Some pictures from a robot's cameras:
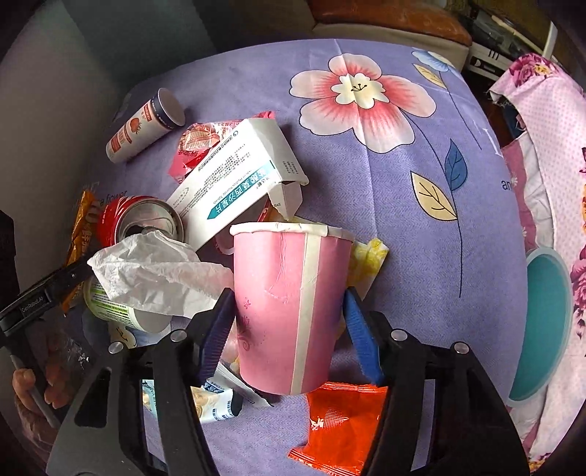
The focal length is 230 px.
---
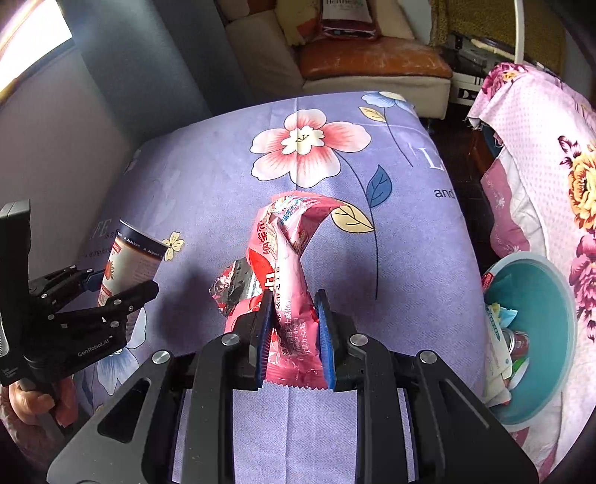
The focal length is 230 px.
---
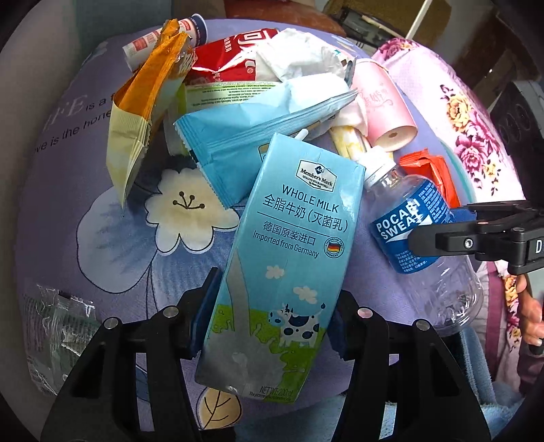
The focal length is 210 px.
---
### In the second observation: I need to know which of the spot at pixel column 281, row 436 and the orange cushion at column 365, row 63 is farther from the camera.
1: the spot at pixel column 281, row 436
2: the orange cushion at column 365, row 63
2

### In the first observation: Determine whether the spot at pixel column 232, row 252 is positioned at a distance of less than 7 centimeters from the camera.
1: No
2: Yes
1

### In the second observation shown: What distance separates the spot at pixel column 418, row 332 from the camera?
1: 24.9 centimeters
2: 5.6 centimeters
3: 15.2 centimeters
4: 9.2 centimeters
3

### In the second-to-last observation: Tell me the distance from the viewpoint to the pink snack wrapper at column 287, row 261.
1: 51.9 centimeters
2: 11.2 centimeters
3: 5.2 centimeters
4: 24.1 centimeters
2

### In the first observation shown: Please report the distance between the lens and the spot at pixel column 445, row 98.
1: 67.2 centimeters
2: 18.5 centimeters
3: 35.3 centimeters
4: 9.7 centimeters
2

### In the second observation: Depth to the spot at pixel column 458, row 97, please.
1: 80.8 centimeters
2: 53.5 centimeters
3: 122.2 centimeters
1

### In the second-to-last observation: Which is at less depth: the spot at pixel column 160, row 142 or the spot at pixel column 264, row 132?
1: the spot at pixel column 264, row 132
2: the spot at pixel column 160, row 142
1

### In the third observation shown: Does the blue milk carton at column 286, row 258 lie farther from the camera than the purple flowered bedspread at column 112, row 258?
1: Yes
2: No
2

